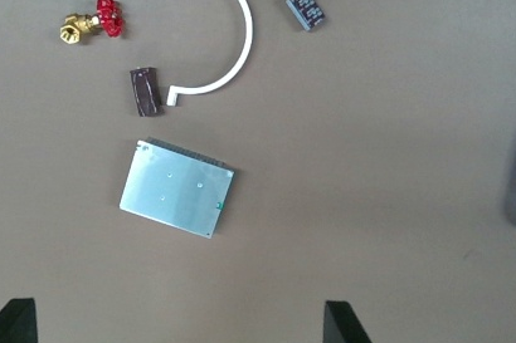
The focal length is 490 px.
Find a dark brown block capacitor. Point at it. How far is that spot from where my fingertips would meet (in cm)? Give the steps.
Where the fingertips would meet: at (179, 327), depth ≈ 16.4 cm
Dark brown block capacitor: at (145, 91), depth ≈ 63.4 cm
Forward = object depth − fingertip depth = 63.4 − 16.4 = 47.0 cm
Right of the fingertips ≈ -7.4 cm
Down from the fingertips ≈ -13.0 cm
Total distance = √(forward² + right² + down²) = √(47.0² + (-7.4)² + (-13.0)²) = 49.3 cm
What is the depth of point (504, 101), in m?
0.628
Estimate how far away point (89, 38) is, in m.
0.649
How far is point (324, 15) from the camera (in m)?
0.604
